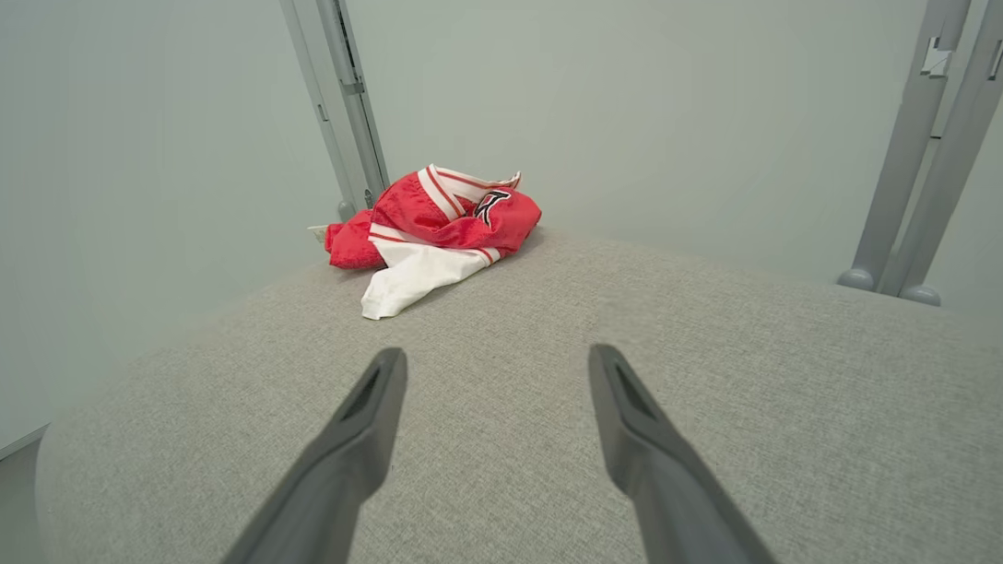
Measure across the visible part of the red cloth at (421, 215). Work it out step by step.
Real size ≈ 20.2 cm
Edge pixels: (351, 219), (540, 210)
Size in pixels = sqrt((540 - 351)^2 + (219 - 210)^2) = 189 px
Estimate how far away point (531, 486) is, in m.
0.22
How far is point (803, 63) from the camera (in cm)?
51.1
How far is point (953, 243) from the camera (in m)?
0.49
